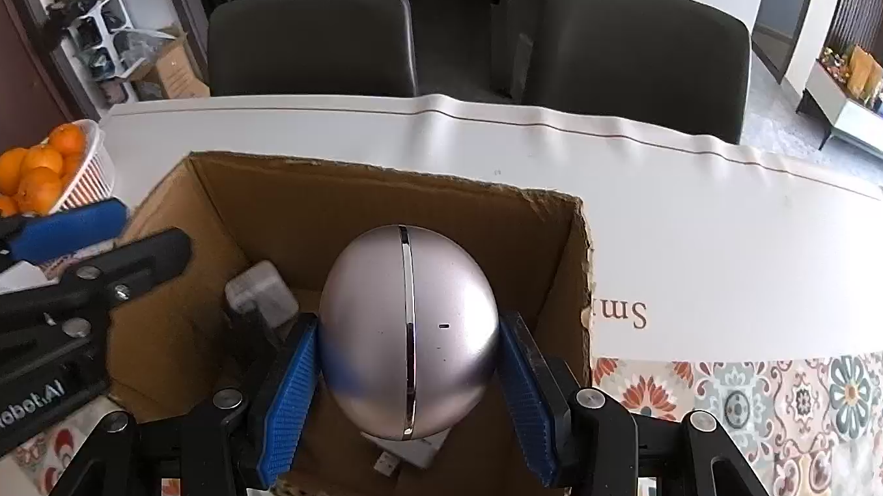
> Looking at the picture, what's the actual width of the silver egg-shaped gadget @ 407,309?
4.9cm.
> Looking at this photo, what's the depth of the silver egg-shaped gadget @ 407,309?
10.2cm.
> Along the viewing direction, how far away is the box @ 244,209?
25.1cm.
